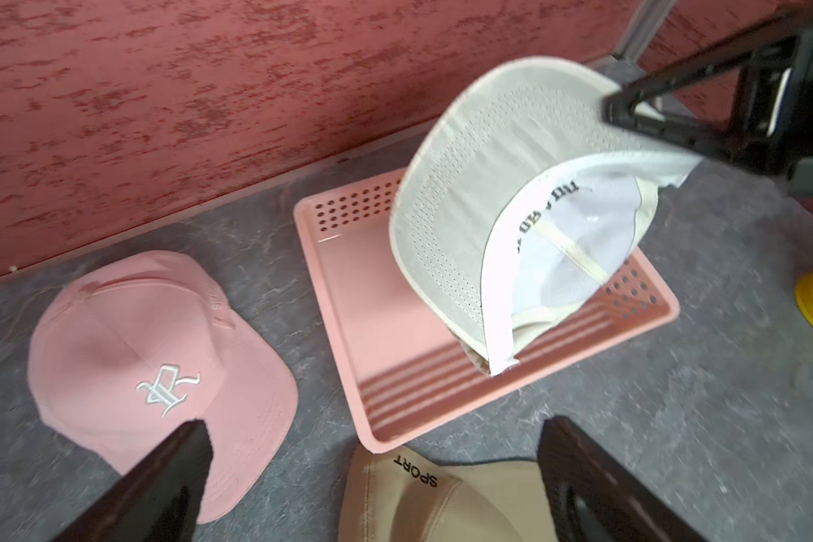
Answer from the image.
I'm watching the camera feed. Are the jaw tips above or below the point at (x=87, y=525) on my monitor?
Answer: above
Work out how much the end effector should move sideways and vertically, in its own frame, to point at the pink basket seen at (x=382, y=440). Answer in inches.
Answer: right 0.3, down 7.9
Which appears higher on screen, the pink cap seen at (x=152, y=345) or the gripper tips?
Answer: the pink cap seen at (x=152, y=345)
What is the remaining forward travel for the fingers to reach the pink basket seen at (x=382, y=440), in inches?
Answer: 5.4
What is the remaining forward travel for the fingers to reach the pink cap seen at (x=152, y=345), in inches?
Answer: 7.3
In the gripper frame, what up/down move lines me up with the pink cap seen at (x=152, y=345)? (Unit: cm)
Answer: down 14.6
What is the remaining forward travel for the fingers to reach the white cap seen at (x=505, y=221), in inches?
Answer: 6.6
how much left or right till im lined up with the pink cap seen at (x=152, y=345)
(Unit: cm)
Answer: left 19.8
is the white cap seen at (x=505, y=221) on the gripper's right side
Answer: yes
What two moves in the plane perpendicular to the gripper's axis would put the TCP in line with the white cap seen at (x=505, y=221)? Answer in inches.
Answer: right 3.6, down 0.9
